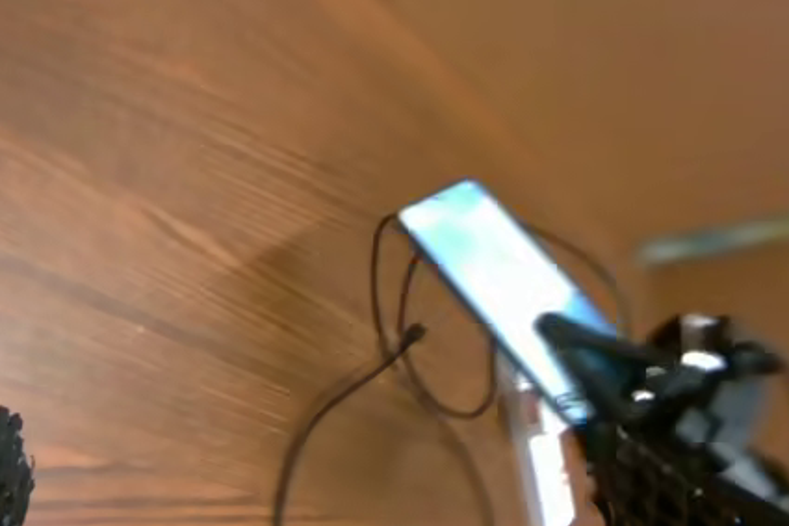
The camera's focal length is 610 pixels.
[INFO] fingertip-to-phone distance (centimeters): 30.8
